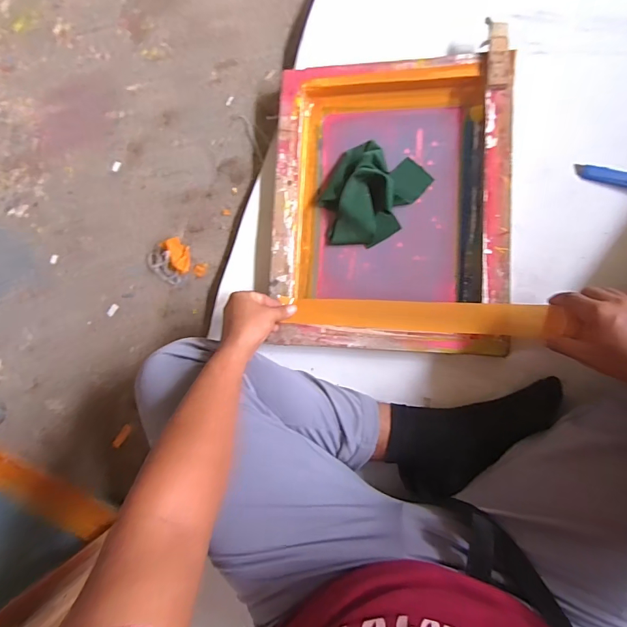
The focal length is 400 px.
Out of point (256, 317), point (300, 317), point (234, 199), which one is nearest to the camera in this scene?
point (256, 317)

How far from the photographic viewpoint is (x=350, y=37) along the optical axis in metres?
0.706

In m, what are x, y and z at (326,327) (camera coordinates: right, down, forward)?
(0.021, 0.023, 0.656)

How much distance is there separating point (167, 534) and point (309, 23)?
2.643 ft

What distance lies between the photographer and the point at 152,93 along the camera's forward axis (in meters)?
0.792

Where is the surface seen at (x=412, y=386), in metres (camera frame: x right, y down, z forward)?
(0.160, 0.118, 0.650)

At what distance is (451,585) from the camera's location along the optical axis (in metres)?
0.410

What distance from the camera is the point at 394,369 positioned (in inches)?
25.97

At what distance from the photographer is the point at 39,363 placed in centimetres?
77.2

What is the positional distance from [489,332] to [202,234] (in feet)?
1.723

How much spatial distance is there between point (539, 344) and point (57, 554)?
796 mm

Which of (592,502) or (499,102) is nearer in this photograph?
(592,502)

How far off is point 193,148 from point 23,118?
15.24 inches

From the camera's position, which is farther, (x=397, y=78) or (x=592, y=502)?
(x=397, y=78)

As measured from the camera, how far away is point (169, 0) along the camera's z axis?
2.617ft

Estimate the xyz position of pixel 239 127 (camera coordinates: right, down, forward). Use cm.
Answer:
(-13.9, -35.0, 75.6)

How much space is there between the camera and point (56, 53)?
2.704ft

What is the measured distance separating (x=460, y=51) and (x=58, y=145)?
30.63 inches

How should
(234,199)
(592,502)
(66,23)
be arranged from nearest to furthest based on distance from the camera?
(592,502), (234,199), (66,23)

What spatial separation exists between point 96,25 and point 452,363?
95.6cm

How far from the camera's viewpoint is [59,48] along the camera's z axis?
2.693ft

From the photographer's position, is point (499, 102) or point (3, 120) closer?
point (499, 102)

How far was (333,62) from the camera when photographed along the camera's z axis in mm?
711
